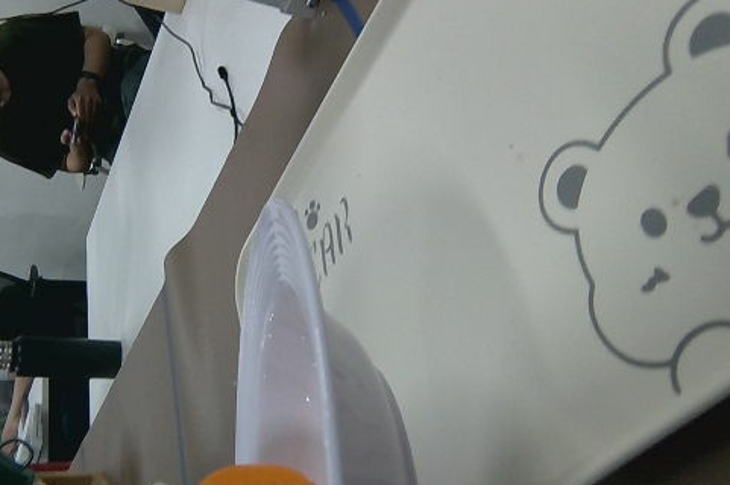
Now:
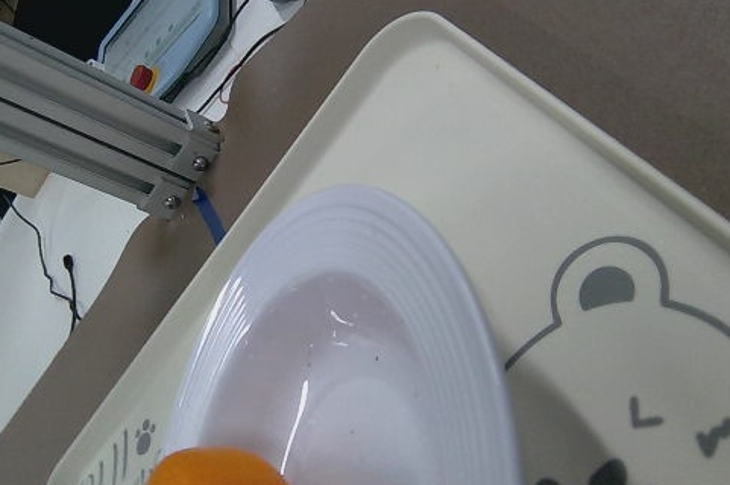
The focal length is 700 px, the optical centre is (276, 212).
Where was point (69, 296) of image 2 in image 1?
[228, 104]
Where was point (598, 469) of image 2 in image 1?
[697, 194]
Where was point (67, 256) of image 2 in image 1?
[221, 67]
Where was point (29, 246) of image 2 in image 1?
[185, 62]
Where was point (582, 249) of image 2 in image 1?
out of view
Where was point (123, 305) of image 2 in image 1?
[277, 103]
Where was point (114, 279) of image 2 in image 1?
[266, 81]
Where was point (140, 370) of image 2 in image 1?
[298, 157]
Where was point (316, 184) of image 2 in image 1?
out of view
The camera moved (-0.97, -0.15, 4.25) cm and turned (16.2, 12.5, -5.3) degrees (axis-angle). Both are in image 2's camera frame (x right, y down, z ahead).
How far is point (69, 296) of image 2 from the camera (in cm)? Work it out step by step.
Match in image 1: (228, 104)
Lens distortion: small
Without the rotation = (228, 104) rotated by (-16.2, -12.5, 5.3) degrees = (71, 292)
Parallax in y = 292 − 296 = -4 px, too small to triangulate
Depth ≈ 82.9 cm
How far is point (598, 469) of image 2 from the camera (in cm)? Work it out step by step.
Match in image 1: (697, 194)
Lens distortion: small
Without the rotation = (697, 194) rotated by (-16.2, -12.5, 5.3) degrees = (513, 419)
Parallax in x = 513 − 598 = -85 px
Pixels from centre = 513 − 276 = 237 px
Depth = (focal length × move right − pixels from centre × move ahead) / parallax = (700 × (-0.97) − 237 × 4.25) / (-85) = (-679 − 1007.25) / (-85) = -1686.25 / (-85) = 19.8 cm
